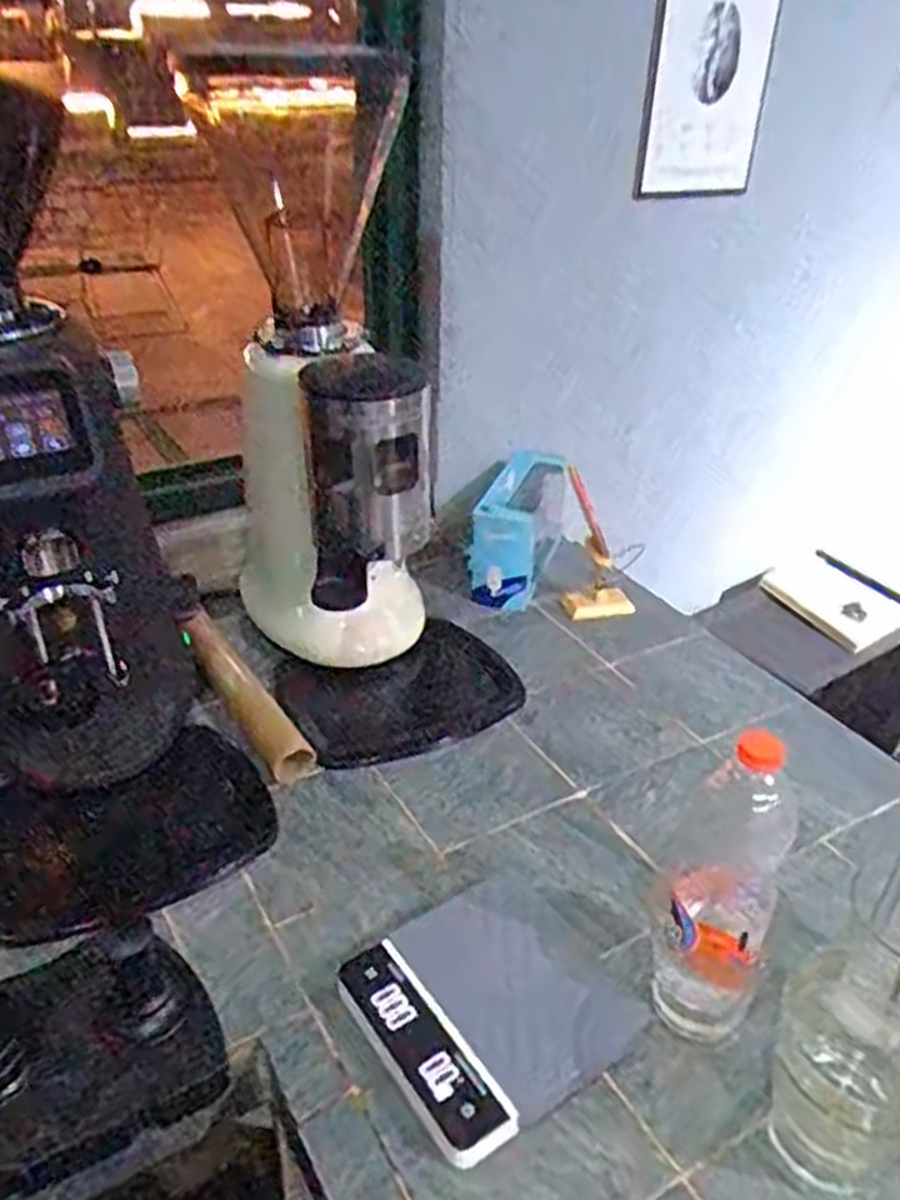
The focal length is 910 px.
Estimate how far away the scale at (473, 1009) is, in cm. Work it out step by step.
Edge pixels: (410, 1107), (602, 967)
Physical span ≈ 16.7 cm
Span in pixels = √((602 − 410)² + (1107 − 967)²) = 238 px
Distance from the camera = focal length × physical span / span in pixels = 910 × 16.7 / 238 = 63.9 cm
